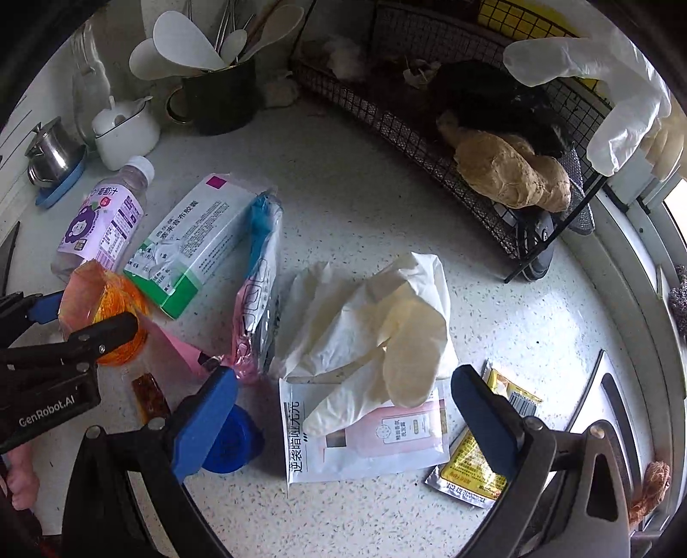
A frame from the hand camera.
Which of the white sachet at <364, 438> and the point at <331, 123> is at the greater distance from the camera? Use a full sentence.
Checking the white sachet at <364, 438> against the point at <331, 123>, the farther from the camera turns out to be the point at <331, 123>.

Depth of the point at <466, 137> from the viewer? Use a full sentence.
From where the picture was taken, the point at <466, 137> is about 14.9 cm away.

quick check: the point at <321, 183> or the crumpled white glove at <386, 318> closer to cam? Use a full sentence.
Of the point at <321, 183> and the crumpled white glove at <386, 318>, the shallower in depth is the crumpled white glove at <386, 318>.

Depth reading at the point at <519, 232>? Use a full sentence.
The scene depth at the point at <519, 232> is 18.0 cm.

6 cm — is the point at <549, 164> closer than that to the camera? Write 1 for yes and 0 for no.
0

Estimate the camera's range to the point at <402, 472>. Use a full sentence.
The point at <402, 472> sits 13.7 cm from the camera.

